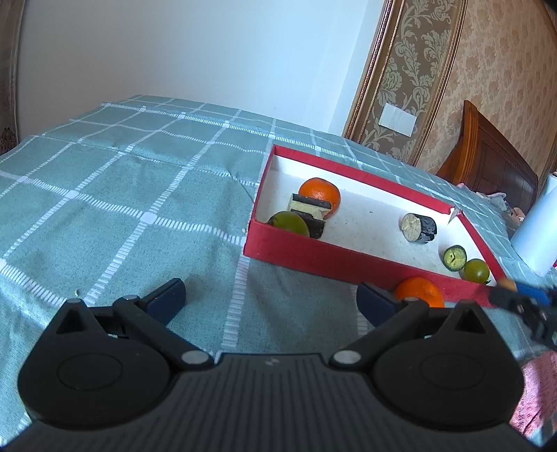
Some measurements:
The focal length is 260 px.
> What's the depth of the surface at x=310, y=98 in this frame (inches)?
Approx. 32.5 inches
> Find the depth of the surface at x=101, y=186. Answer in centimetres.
Approx. 21.5 centimetres
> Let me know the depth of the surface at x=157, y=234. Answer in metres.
Approx. 0.190 metres
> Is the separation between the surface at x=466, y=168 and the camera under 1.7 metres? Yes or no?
Yes
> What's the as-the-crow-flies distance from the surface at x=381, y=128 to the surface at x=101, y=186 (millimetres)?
Approx. 904 millimetres
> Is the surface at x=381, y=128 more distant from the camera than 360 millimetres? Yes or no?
Yes
